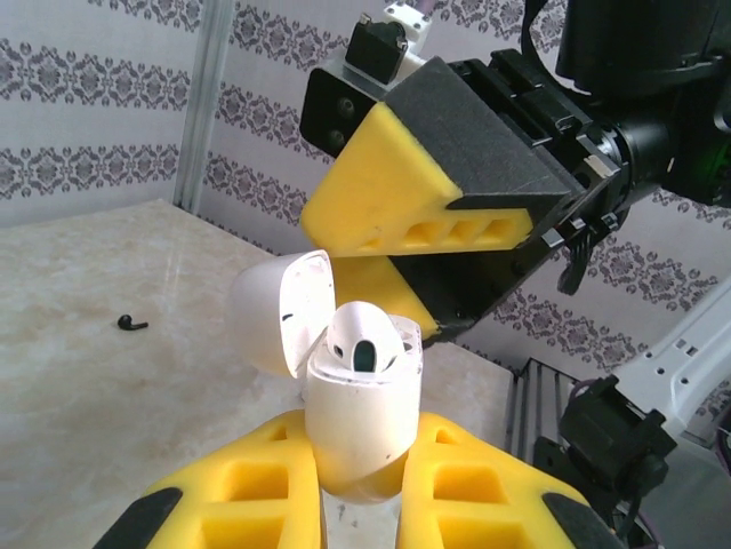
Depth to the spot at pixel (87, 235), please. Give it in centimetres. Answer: Roughly 66.1 cm from the viewpoint.
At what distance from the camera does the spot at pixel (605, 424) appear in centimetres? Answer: I'd estimate 40.0 cm.
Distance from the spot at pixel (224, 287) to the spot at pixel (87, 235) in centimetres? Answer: Best guess: 22.1 cm.
